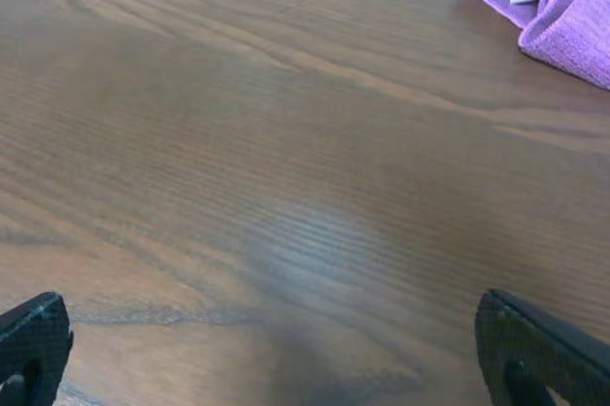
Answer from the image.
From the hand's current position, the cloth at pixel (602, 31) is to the right.
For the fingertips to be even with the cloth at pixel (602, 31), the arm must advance 25.2 centimetres.
